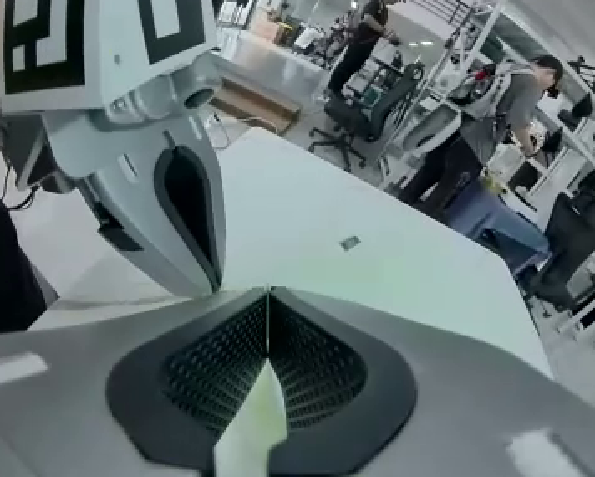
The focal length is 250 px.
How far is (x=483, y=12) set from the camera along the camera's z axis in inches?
52.76

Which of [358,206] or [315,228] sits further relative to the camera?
[358,206]

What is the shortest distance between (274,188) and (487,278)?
47.4 cm

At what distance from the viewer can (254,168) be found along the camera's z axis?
0.382 metres

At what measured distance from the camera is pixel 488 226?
1.449 metres

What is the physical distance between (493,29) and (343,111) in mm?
1552

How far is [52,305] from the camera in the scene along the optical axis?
157mm

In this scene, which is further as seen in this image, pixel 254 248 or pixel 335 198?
pixel 335 198

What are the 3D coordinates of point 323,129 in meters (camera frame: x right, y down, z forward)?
(0.303, -1.174, 2.586)

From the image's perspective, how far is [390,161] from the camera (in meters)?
2.533

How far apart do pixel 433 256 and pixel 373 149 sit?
2.435 meters

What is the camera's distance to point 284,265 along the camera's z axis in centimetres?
28.9

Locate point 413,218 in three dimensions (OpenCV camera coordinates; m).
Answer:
(0.241, -0.034, 0.511)

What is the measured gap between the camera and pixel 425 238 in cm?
47.7

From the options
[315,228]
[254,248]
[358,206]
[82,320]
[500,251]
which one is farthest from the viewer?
[500,251]

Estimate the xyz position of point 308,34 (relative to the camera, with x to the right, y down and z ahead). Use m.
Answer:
(0.340, -4.437, 4.391)

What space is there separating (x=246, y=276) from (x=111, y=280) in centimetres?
12.7

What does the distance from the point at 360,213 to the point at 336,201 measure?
47mm

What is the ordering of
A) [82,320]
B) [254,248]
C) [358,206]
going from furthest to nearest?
[358,206] → [254,248] → [82,320]

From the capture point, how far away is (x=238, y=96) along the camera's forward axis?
2128 mm

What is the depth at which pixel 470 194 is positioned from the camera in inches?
63.95

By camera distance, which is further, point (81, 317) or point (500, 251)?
point (500, 251)

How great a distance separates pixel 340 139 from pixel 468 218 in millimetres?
1373
